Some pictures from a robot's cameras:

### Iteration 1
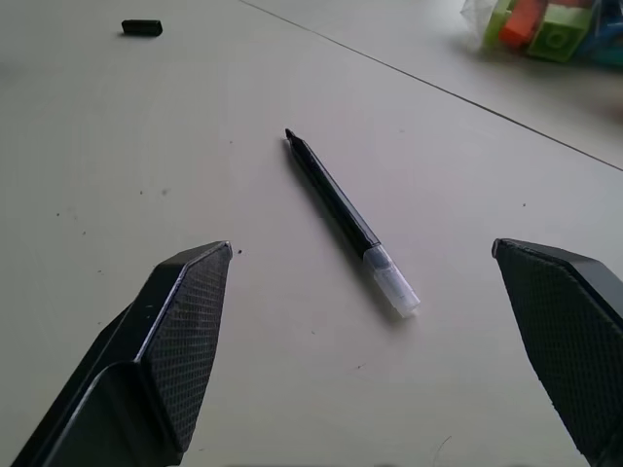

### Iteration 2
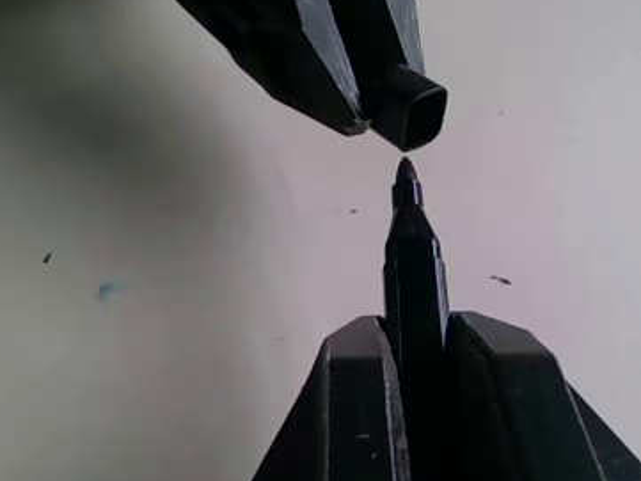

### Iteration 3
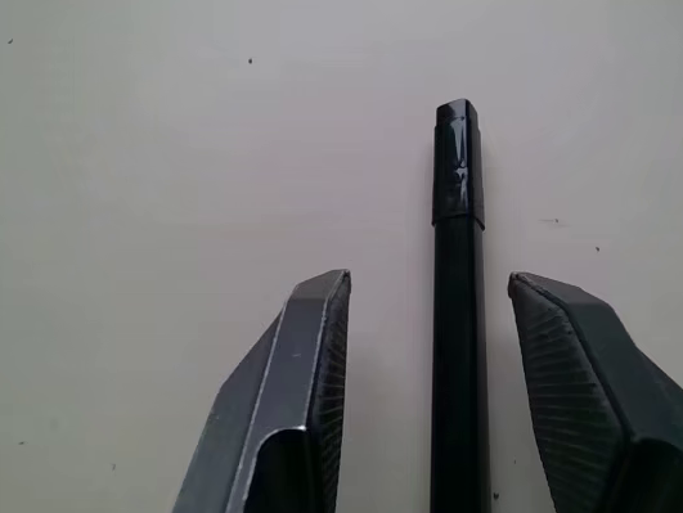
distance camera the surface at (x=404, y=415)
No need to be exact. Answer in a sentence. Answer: In this image, the depth of the surface at (x=404, y=415) is roughly 11 cm.
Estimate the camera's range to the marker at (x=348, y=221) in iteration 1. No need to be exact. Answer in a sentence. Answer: From where the picture was taken, the marker at (x=348, y=221) in iteration 1 is about 18 cm away.
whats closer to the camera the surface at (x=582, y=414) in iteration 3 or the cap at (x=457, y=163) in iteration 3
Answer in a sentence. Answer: Measured from the camera, the closer of the surface at (x=582, y=414) in iteration 3 and the cap at (x=457, y=163) in iteration 3 is the surface at (x=582, y=414) in iteration 3.
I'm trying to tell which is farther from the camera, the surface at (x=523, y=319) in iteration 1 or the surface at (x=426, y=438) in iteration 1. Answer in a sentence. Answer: As for the surface at (x=523, y=319) in iteration 1 and the surface at (x=426, y=438) in iteration 1, the farther away is the surface at (x=426, y=438) in iteration 1.
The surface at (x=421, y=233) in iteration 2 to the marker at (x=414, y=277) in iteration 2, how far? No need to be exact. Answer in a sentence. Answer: The 3D distance between the surface at (x=421, y=233) in iteration 2 and the marker at (x=414, y=277) in iteration 2 comes to 1 cm.
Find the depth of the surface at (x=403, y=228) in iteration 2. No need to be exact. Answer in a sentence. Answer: Relative to the camera, the surface at (x=403, y=228) in iteration 2 sits at a depth of 10 cm.
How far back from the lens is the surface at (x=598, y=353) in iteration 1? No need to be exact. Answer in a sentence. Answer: The surface at (x=598, y=353) in iteration 1 appears at a camera distance of 6 cm.
